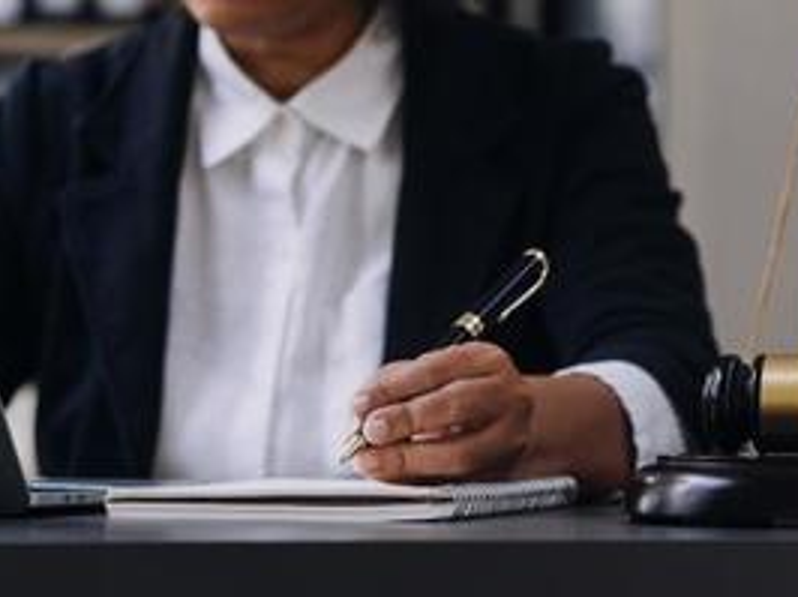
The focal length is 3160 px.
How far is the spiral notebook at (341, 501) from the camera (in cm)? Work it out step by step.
Opposite edges: (104, 504), (575, 498)
Real size: about 22.5 cm
Size in the image = sqrt((575 - 104)^2 + (504 - 498)^2) = 471 px
Depth = focal length * real size / size in the image = 3160 * 22.5 / 471 = 151.0 cm
